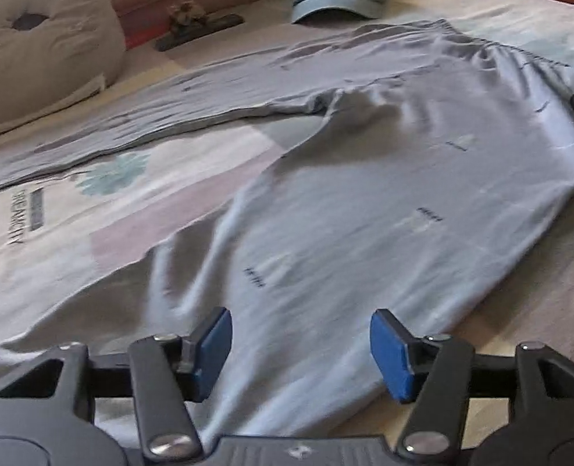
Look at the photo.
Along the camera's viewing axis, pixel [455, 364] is 8.9 cm out.
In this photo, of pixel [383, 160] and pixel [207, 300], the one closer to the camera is pixel [207, 300].
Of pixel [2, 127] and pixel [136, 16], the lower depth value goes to pixel [2, 127].
